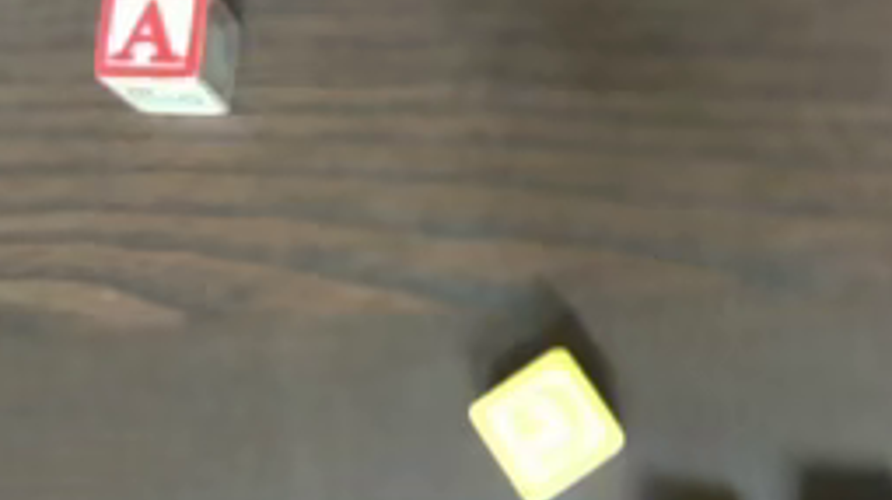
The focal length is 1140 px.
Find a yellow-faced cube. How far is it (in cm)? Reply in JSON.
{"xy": [547, 424], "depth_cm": 29.2}
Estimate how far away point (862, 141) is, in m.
0.332
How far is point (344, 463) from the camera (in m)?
0.322
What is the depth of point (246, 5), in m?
0.350
